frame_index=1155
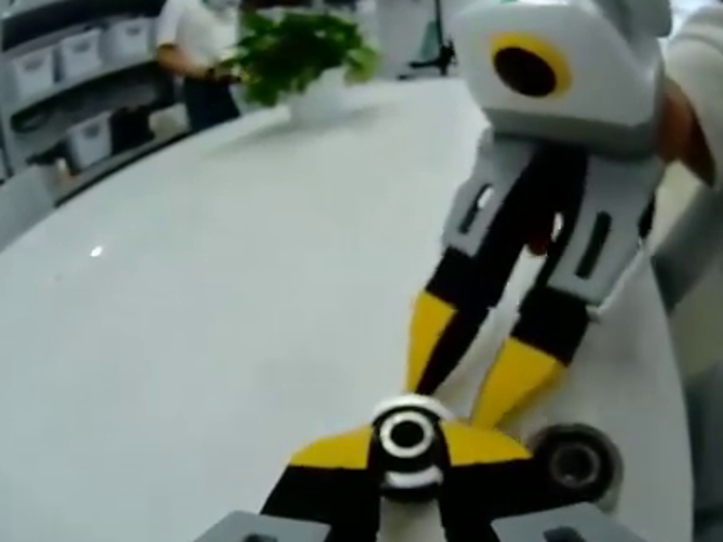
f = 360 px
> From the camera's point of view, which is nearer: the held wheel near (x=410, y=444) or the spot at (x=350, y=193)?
Closer: the held wheel near (x=410, y=444)
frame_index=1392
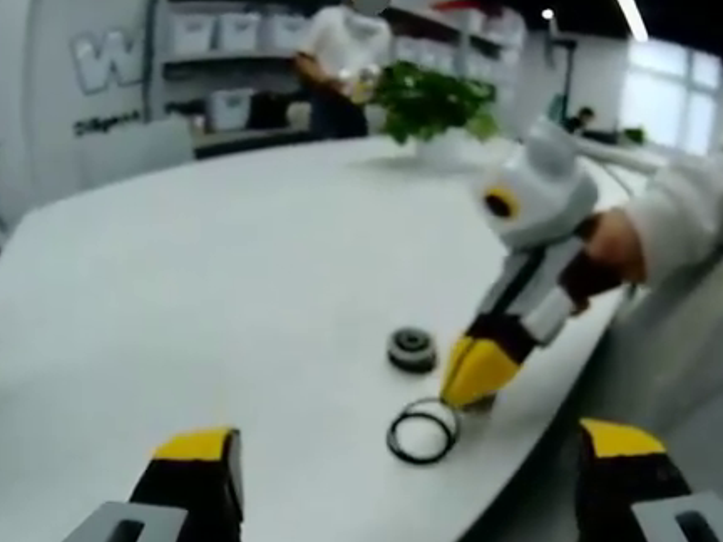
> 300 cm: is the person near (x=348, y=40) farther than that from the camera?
No
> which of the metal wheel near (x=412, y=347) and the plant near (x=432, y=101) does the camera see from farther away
I'd go with the plant.
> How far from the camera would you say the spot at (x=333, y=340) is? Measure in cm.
The spot at (x=333, y=340) sits about 32.5 cm away.
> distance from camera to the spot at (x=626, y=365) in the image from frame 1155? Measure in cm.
14.3 cm, roughly.
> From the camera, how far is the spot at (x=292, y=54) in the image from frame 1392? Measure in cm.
It's about 199.7 cm away.
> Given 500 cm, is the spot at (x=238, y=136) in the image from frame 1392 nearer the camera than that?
Yes
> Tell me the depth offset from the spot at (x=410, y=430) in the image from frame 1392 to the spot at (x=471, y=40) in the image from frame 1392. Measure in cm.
The spot at (x=471, y=40) in the image from frame 1392 is 301.9 cm farther back.
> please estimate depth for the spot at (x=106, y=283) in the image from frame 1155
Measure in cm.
Roughly 30.1 cm.
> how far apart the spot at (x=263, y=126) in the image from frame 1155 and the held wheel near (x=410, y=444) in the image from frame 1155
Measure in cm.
About 97.2 cm.
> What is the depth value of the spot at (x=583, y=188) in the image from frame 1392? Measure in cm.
It's roughly 19.5 cm from the lens.
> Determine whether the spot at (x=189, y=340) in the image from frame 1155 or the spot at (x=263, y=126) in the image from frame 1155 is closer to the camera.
The spot at (x=189, y=340) in the image from frame 1155 sits closer.
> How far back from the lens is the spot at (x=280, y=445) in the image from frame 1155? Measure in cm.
Maybe 14.5 cm.
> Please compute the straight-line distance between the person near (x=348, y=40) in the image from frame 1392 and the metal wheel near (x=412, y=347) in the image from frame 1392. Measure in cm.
Estimated: 171.7 cm.
